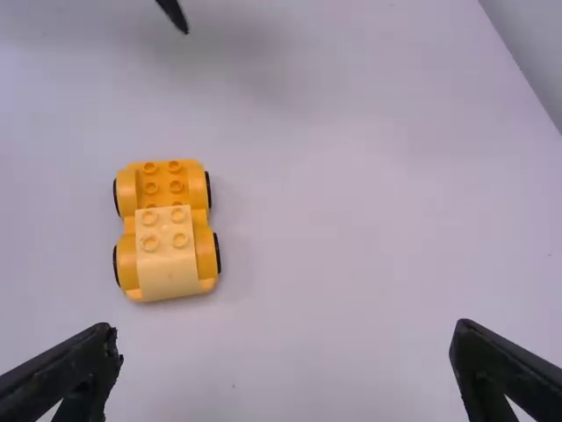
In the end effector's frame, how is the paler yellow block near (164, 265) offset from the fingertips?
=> 66mm to the left, 34mm down and 88mm forward
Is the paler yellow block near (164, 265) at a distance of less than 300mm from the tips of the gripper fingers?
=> yep
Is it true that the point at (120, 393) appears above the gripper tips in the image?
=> nope
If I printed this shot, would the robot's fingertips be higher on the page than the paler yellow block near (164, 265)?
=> nope
